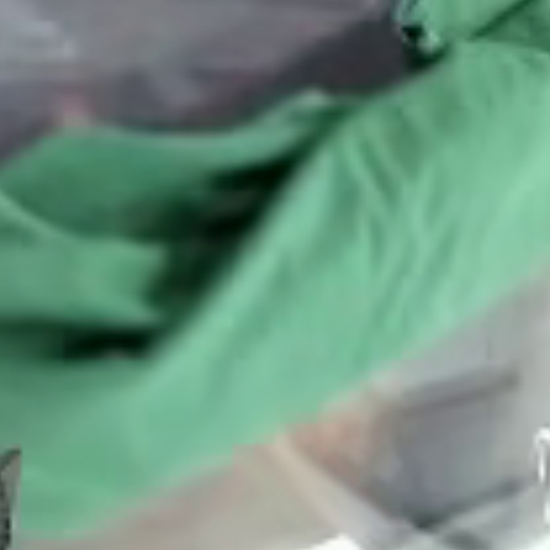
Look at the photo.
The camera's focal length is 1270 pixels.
How much larger is the depth of pixel (304, 515) than that of pixel (224, 251) (centimeters)? -> 8.6
How much distance separates the camera from pixel (494, 298) (centimeters)? -> 56.0
Between pixel (494, 298) and pixel (44, 420), what's the distance (centimeters)? -> 25.7
Report the depth value at pixel (362, 272). Answer in centimeters. -> 45.5
What depth would a depth sensor at the camera report for pixel (34, 50) (centimeters)? -> 33.9
Give the depth of pixel (134, 409) relative to the camera. Answer in centimeters. -> 38.7
i need the depth for pixel (44, 420)
Answer in centimeters. -> 36.3
